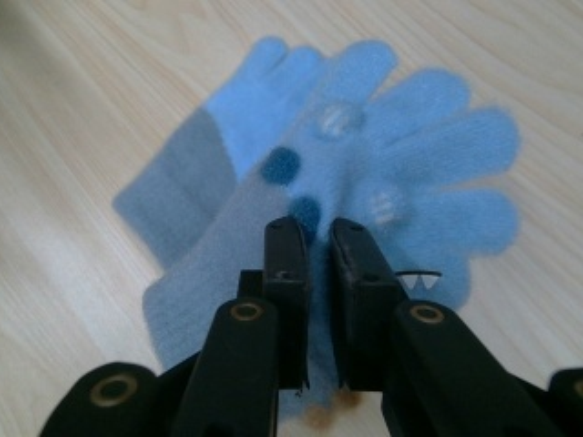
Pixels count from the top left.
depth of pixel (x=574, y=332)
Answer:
Roughly 7.0 inches.
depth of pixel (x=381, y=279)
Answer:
Roughly 2.5 inches.
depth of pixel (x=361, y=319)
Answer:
Roughly 2.5 inches.
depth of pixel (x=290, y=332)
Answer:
Roughly 2.6 inches.
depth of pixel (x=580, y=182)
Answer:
Roughly 7.6 inches.
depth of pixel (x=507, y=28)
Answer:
Roughly 8.4 inches.
